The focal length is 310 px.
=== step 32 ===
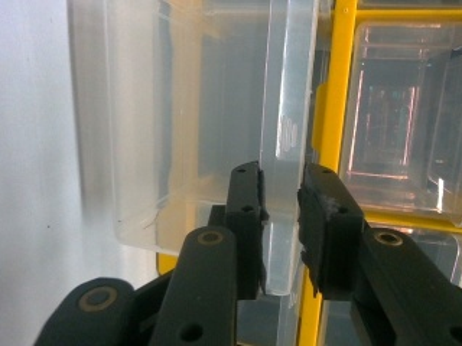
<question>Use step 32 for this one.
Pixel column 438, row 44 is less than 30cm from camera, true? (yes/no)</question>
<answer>yes</answer>
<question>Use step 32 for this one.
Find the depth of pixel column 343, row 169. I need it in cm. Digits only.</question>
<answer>19.6</answer>
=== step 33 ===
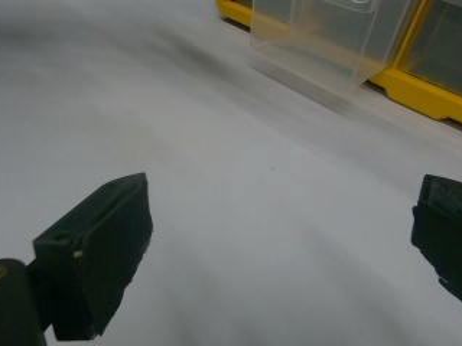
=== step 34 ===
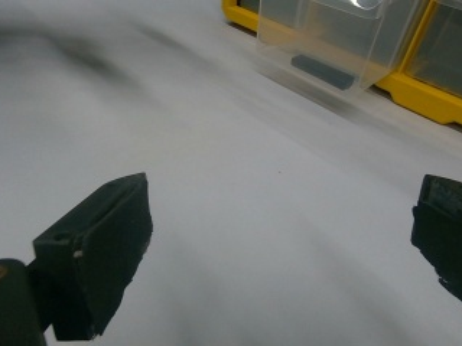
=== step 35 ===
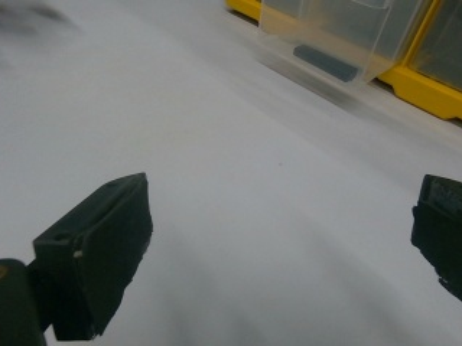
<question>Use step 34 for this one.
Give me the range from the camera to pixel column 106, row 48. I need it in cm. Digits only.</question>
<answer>35.5</answer>
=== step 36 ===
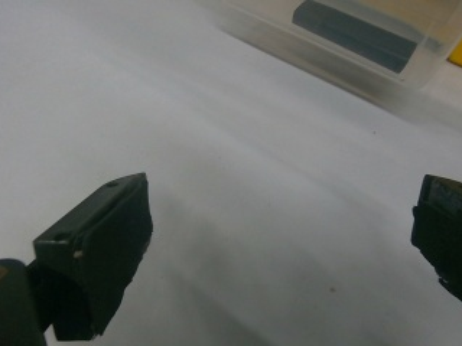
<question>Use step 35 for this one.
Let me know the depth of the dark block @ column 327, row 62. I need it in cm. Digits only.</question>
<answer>26.8</answer>
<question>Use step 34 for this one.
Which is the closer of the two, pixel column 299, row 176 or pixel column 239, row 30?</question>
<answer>pixel column 299, row 176</answer>
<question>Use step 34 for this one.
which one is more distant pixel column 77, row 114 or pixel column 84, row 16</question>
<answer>pixel column 84, row 16</answer>
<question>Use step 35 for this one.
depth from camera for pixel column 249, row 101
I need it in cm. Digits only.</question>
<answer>27.6</answer>
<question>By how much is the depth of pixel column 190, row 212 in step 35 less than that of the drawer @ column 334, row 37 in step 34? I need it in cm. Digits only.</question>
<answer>6.2</answer>
